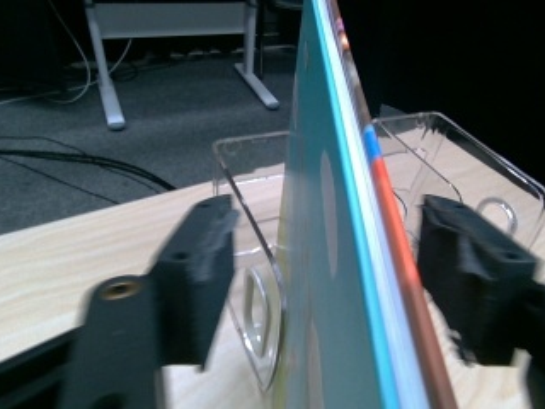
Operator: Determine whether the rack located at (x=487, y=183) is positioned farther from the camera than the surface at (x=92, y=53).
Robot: nope
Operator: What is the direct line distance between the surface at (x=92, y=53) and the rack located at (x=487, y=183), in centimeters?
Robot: 205.3 centimeters
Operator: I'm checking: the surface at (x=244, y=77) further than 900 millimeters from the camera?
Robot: yep
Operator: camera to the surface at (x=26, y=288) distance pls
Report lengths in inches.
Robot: 13.4 inches
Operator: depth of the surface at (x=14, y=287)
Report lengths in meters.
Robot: 0.340 meters
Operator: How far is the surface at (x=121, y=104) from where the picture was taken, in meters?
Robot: 1.794 meters
